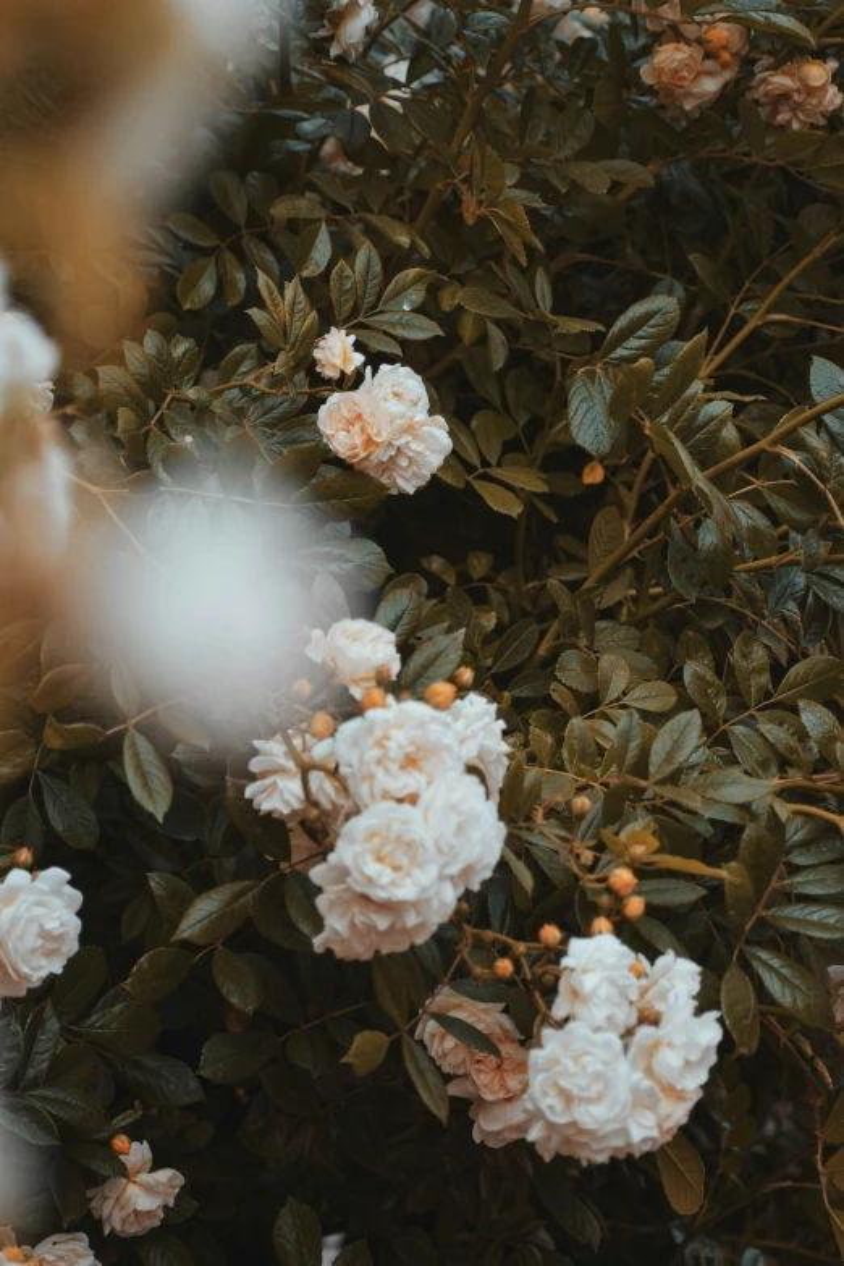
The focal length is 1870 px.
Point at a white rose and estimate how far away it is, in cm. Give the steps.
Pixel: (579, 1093)
Edge pixels: (574, 1021), (584, 1163)
Span in pixels = √((584 − 574)² + (1163 − 1021)²) = 142 px
Physical span ≈ 6.0 cm
Depth = focal length × physical span ÷ span in pixels = 1870 × 6.0 ÷ 142 = 79.0 cm
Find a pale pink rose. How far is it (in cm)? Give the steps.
Pixel: (136, 1195)
Edge pixels: (102, 1228), (177, 1169)
Span in pixels = √((177 − 102)² + (1228 − 1169)²) = 95 px
Physical span ≈ 4.6 cm
Depth = focal length × physical span ÷ span in pixels = 1870 × 4.6 ÷ 95 = 90.5 cm
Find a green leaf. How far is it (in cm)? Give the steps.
Pixel: (146, 775)
Edge pixels: (130, 730), (164, 818)
Span in pixels = √((164 − 130)² + (818 − 730)²) = 94 px
Physical span ≈ 4.3 cm
Depth = focal length × physical span ÷ span in pixels = 1870 × 4.3 ÷ 94 = 85.5 cm
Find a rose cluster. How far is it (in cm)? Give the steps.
Pixel: (388, 797)
Edge pixels: (369, 623), (401, 949)
Span in pixels = √((401 − 369)² + (949 − 623)²) = 328 px
Physical span ≈ 13.6 cm
Depth = focal length × physical span ÷ span in pixels = 1870 × 13.6 ÷ 328 = 77.5 cm
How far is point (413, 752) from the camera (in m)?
0.777
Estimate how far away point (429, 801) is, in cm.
76.7
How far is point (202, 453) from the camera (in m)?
0.944
